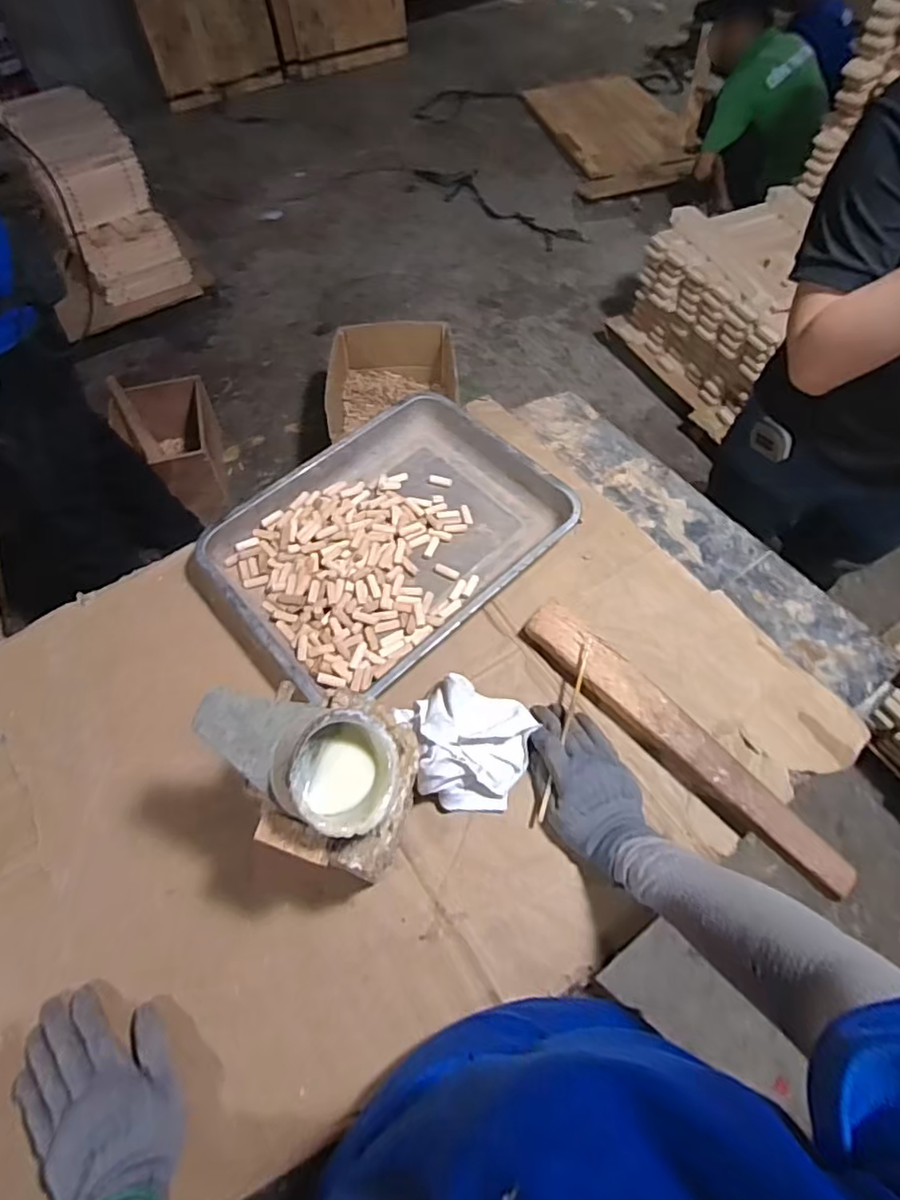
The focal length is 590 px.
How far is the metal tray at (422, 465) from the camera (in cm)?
71.9
